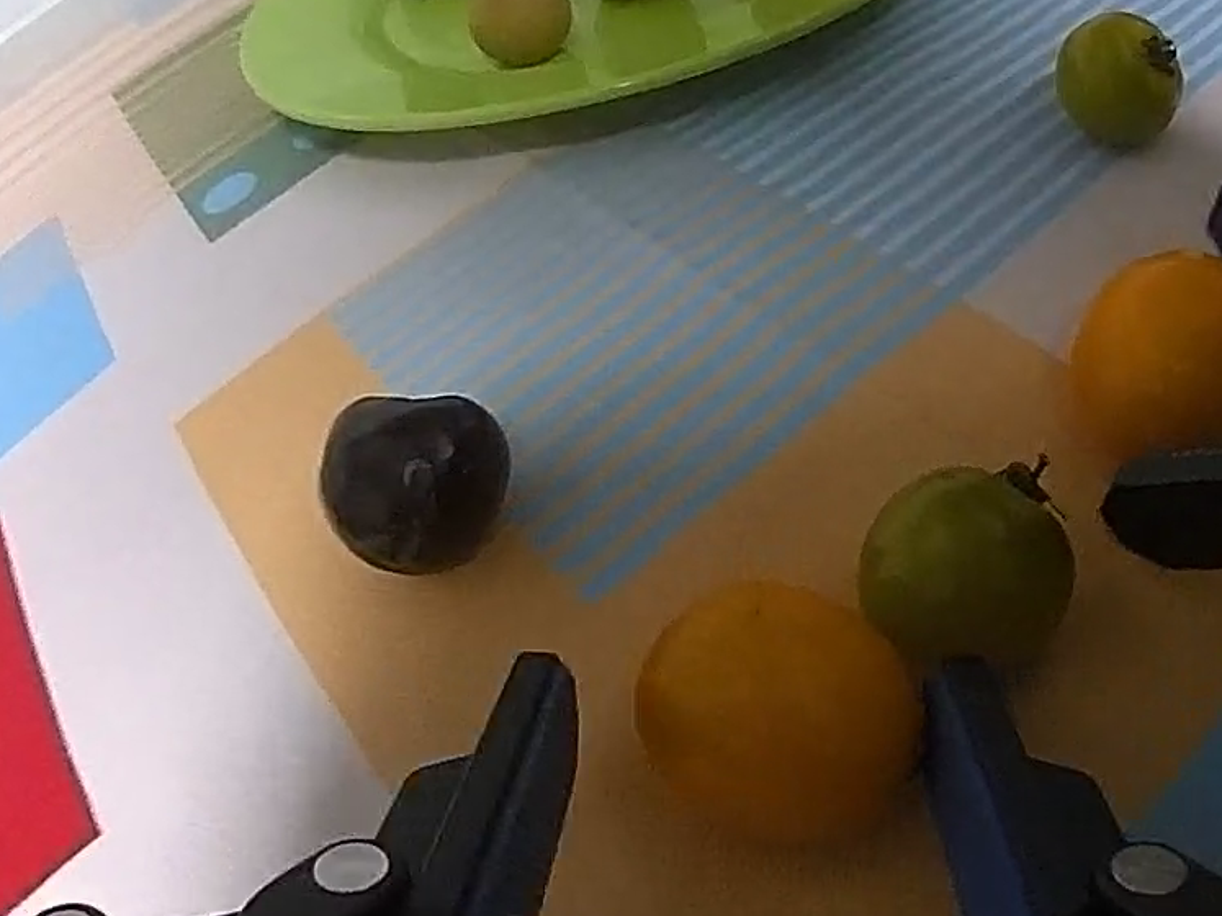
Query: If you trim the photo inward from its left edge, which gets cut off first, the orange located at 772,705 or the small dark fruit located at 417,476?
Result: The small dark fruit.
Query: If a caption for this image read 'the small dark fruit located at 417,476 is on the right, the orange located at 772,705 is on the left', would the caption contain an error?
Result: Yes.
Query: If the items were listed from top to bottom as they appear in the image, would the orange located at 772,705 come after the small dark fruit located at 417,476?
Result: Yes.
